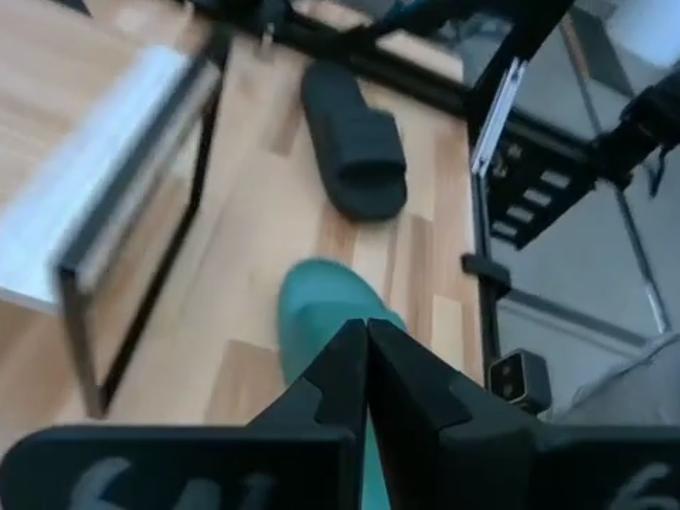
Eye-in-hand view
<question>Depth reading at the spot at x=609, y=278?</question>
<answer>I'd say 87.0 inches.</answer>
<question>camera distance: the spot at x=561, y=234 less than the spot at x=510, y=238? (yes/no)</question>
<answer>no</answer>
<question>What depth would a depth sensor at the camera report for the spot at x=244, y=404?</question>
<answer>The camera is 13.3 inches from the spot at x=244, y=404.</answer>
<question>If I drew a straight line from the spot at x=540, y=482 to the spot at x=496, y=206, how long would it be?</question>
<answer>Straight line: 31.7 inches.</answer>
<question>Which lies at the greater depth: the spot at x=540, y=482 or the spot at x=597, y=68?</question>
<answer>Probably the spot at x=597, y=68.</answer>
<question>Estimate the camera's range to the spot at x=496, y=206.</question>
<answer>Approximately 31.3 inches.</answer>
